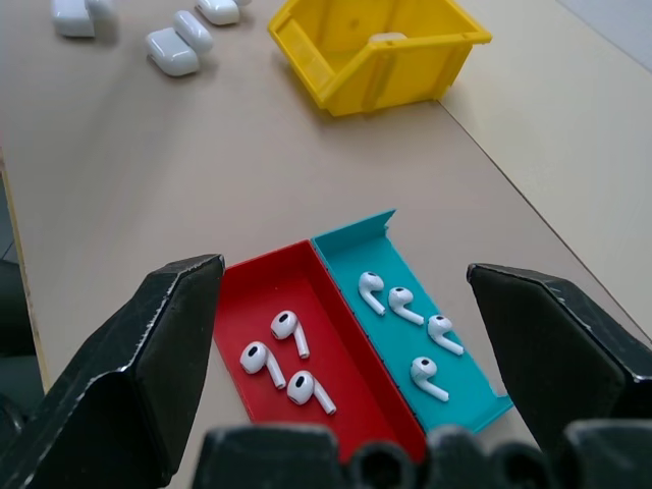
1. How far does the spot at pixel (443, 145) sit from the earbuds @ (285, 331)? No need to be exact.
From the earbuds @ (285, 331) to the spot at pixel (443, 145) it is 0.25 m.
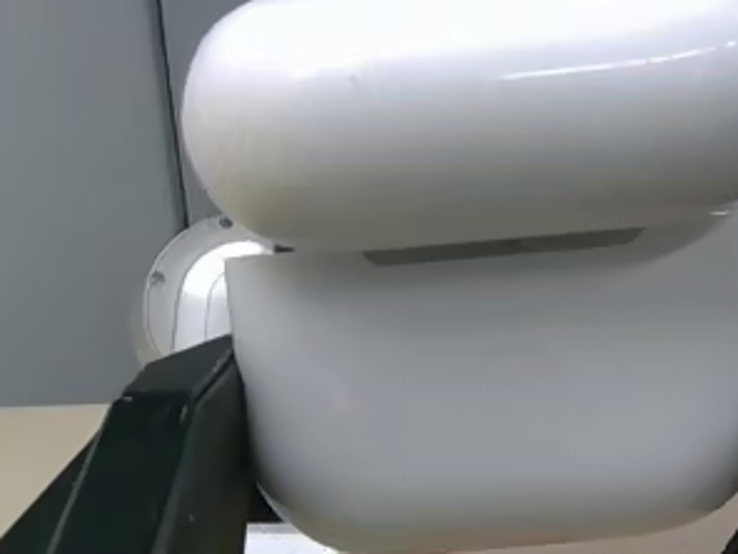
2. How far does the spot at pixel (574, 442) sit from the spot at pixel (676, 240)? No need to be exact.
From the spot at pixel (676, 240) to the spot at pixel (574, 442) it is 0.02 m.
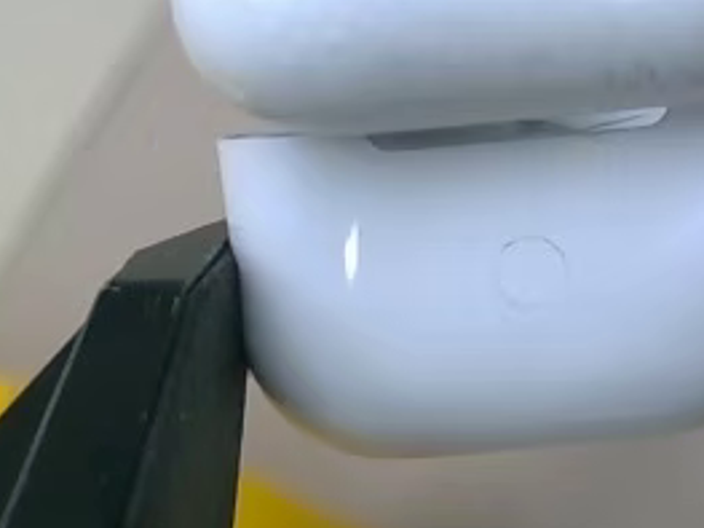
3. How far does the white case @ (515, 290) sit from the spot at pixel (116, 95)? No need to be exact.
From the spot at pixel (116, 95) to the white case @ (515, 290) it is 0.22 m.
